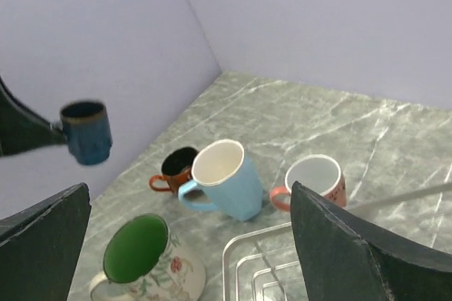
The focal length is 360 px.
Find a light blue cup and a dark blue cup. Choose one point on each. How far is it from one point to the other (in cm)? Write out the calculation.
Light blue cup: pixel (234, 175), depth ≈ 47.6 cm
Dark blue cup: pixel (83, 118), depth ≈ 49.3 cm
Offset in the image plane ≈ 22.2 cm
Depth offset = 49.3 - 47.6 = 1.7 cm
Distance = sqrt(offset in the image plane^2 + depth offset^2) = sqrt(22.2^2 + 1.7^2) = 22.3 cm
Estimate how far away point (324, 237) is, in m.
0.106
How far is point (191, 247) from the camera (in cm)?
51.2
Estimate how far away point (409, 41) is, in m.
0.494
